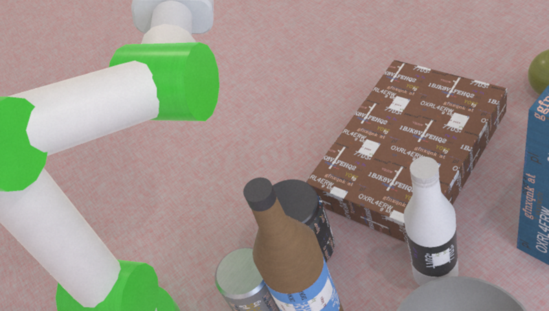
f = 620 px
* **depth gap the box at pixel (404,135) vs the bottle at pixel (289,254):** 10.5 in
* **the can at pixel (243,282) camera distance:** 30.4 in
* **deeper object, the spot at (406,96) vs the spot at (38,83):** The spot at (38,83)
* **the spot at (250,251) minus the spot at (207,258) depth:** -5.7 in
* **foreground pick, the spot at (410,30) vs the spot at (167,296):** The spot at (167,296)
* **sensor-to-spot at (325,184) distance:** 35.7 in
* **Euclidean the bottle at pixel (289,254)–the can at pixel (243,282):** 5.3 in
